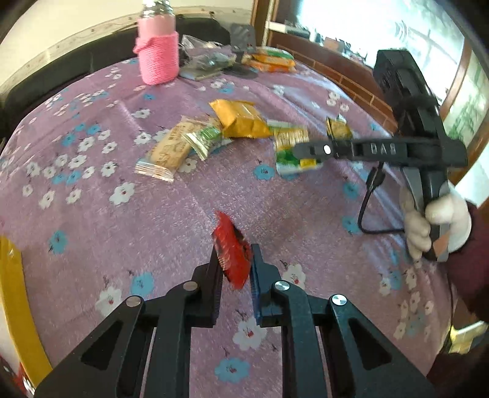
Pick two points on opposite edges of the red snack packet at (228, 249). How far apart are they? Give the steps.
Physical span ≈ 1.6 cm
Edge pixels: (217, 253), (248, 243)
Apparent span = √((248 − 217)² + (253 − 243)²) = 33 px
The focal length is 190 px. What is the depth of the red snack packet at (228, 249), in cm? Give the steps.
Distance = focal length × physical span / apparent span = 190 × 1.6 / 33 = 9.2 cm
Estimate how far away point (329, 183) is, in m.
0.192
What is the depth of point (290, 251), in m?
0.144
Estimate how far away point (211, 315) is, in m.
0.063
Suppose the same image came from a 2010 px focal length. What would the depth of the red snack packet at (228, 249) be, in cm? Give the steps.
Distance = focal length × physical span / apparent span = 2010 × 1.6 / 33 = 97.5 cm
